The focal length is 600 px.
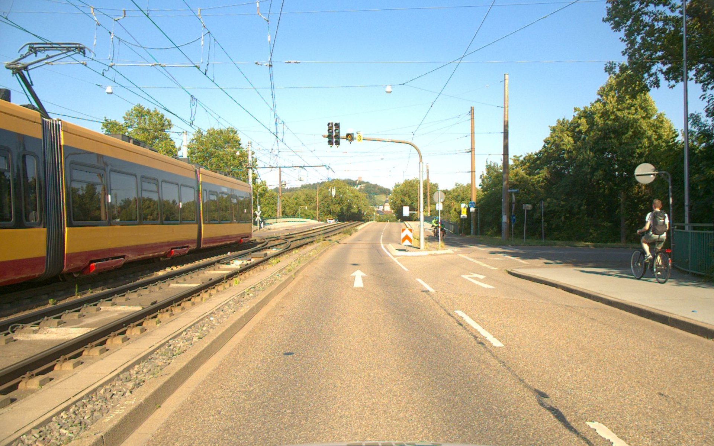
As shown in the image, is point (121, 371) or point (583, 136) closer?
point (121, 371)

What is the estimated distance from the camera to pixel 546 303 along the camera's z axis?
1122 cm

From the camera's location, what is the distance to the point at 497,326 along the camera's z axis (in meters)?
8.80

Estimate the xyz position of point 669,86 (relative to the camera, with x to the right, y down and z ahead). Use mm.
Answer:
(12903, -5327, 25279)

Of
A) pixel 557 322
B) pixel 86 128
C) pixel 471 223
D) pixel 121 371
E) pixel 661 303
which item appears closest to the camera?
pixel 121 371

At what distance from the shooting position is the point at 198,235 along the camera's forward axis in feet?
73.9

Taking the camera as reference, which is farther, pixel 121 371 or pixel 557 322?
pixel 557 322

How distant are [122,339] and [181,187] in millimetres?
13703

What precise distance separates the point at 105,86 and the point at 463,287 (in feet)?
81.5

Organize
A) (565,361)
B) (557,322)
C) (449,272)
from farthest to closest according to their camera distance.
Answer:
(449,272), (557,322), (565,361)

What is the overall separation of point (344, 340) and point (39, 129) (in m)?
7.41

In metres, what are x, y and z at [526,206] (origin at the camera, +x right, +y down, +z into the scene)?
(11.50, -0.88, 42.12)

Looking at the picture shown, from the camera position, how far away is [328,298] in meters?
11.9

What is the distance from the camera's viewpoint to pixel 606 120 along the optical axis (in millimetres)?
42599

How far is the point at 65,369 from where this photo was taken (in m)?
6.16

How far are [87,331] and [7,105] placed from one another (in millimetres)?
4439

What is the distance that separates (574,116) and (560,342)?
43.2m

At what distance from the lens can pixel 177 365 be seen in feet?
19.0

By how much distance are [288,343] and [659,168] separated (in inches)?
756

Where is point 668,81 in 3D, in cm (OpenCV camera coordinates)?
(1295, -555, 2543)

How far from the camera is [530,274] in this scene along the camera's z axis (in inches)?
654

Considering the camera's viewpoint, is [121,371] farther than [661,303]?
No

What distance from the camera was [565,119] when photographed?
160 ft
